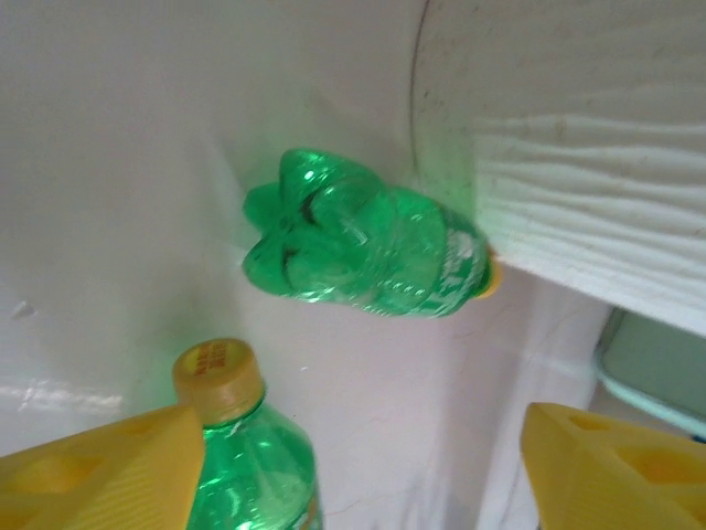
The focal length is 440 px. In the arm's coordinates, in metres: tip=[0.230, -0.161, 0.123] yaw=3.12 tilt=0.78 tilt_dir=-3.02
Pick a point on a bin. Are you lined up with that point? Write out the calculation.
Bin: pixel (552, 166)
Where the gripper would land if it went straight down: (163, 289)
Offset right in the picture ≈ 0.136 m
Offset up in the picture ≈ 0.040 m
Picture right, in the arm's axes = (cos(yaw), sin(yaw)) = (cos(3.12), sin(3.12)) = (-1.000, 0.022)
Picture up, in the arm's axes = (-sin(yaw), cos(yaw)) = (-0.022, -1.000)
Move = offset right × picture right + offset up × picture up = 0.136 × (-1.000, 0.022) + 0.040 × (-0.022, -1.000) = (-0.137, -0.037) m
New position = tip + move = (0.230, -0.161) + (-0.137, -0.037) = (0.093, -0.198) m
Distance to move = √((-0.137)² + (-0.037)²) = 0.142 m
Lined up (within 0.02 m)? 0.142 ≥ 0.02, so no
